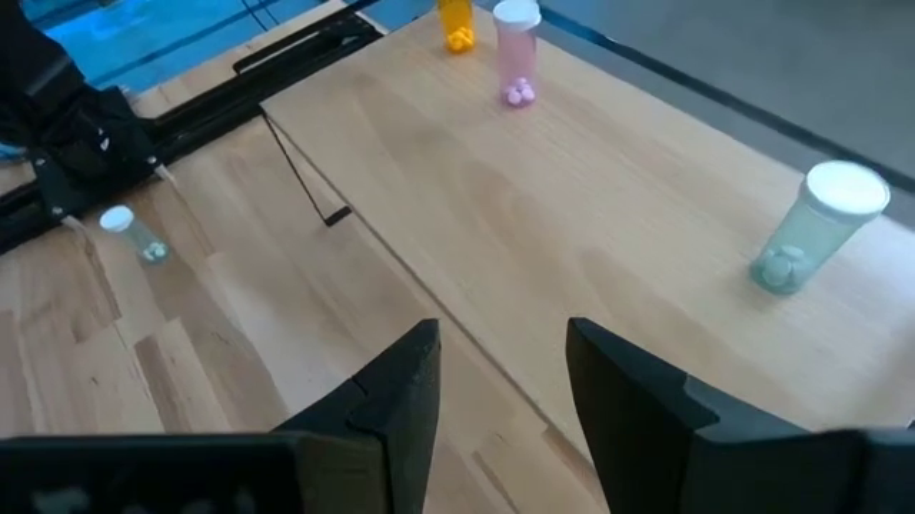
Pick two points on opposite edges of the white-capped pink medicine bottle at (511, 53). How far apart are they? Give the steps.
Physical size ≈ 2.3 cm
Edge pixels: (498, 53), (535, 53)
Apparent size = 535 - 498 = 37 px
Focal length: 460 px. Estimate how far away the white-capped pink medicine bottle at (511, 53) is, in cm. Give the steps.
Depth = focal length · physical size / apparent size = 460 · 2.3 / 37 = 28.6 cm
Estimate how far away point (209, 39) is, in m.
2.367
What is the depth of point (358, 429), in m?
0.058
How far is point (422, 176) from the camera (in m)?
0.282
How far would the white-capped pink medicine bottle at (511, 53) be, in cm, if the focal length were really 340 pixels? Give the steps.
Depth = focal length · physical size / apparent size = 340 · 2.3 / 37 = 21.1 cm
